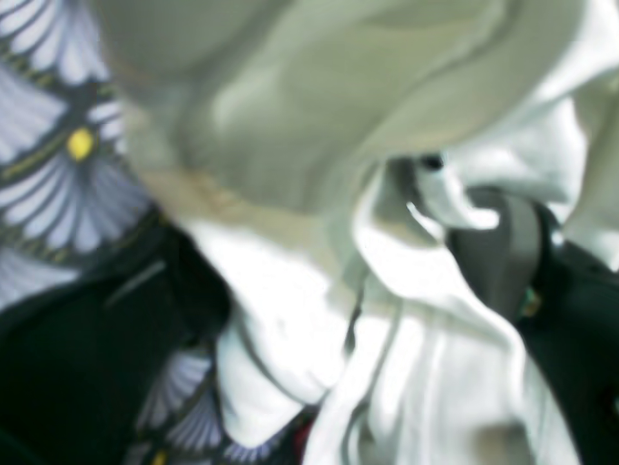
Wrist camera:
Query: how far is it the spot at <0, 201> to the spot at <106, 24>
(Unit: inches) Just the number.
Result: 2
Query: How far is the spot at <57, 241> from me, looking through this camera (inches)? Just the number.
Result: 3
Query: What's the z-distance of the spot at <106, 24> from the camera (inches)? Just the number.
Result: 3
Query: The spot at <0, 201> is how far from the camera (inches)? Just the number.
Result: 3
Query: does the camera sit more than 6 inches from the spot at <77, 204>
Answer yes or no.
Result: no
